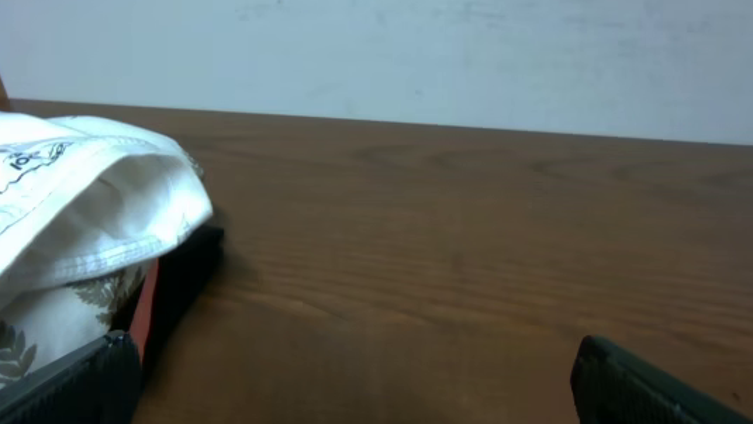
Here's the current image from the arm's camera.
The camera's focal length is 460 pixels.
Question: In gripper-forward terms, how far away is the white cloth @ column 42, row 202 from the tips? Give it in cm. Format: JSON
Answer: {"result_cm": 8.5}

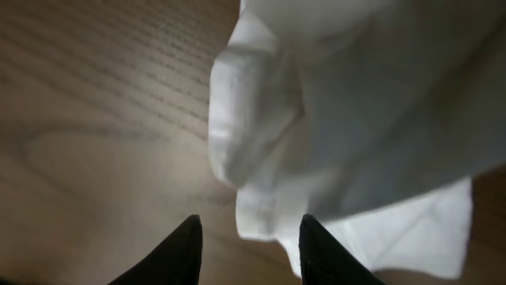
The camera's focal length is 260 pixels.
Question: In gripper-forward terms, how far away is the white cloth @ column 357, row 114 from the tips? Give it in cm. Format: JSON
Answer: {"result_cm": 4.3}

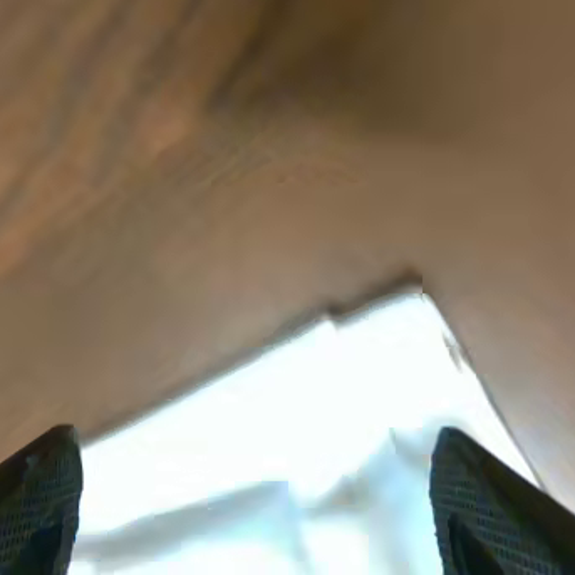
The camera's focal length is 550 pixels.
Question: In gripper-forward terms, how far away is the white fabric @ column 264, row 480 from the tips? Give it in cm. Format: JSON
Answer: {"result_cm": 7.6}

